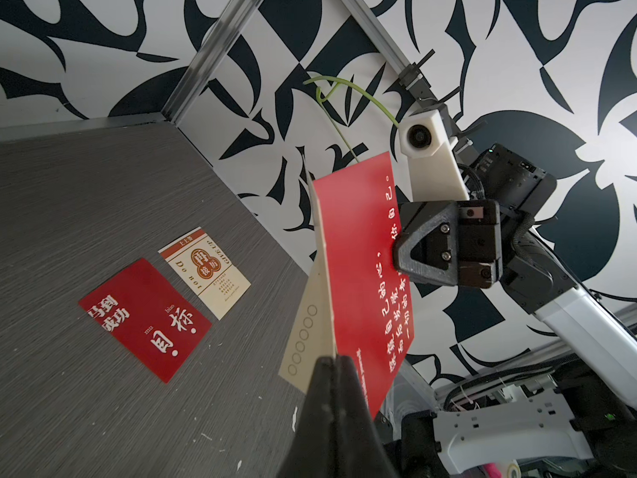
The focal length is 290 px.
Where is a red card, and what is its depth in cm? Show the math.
Position in the image: (137, 305)
Endpoints: (109, 280), (190, 353)
Size in the image = sqrt((190 - 109)**2 + (353 - 280)**2) = 109 px
True size ~ 14.2 cm
Distance from the camera = focal length * true size / size in the image = 290 * 14.2 / 109 = 37.8 cm
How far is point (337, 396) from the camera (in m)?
0.076
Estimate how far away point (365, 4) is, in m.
0.545
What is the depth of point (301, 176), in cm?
71.7
